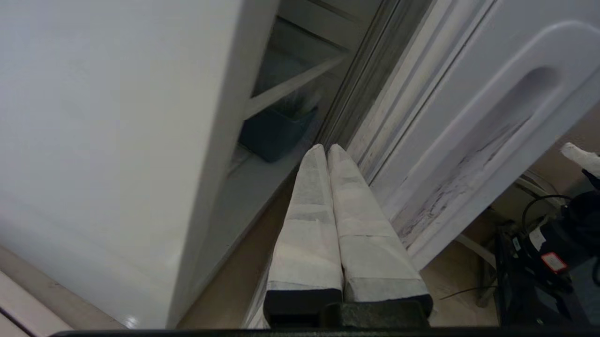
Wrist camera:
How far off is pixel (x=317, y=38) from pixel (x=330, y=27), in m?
0.022 m
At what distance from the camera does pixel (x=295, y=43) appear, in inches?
16.2 in
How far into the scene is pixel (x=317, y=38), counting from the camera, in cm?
40.3 cm
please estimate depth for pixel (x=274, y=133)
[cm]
38.1 cm
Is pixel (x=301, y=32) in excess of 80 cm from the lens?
No
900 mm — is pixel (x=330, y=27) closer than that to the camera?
Yes
